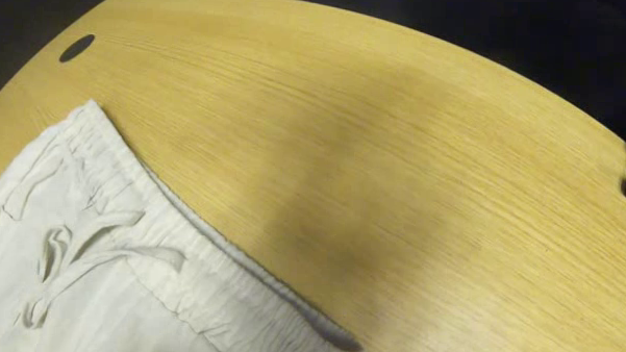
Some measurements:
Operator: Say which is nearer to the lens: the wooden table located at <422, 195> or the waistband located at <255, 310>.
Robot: the waistband
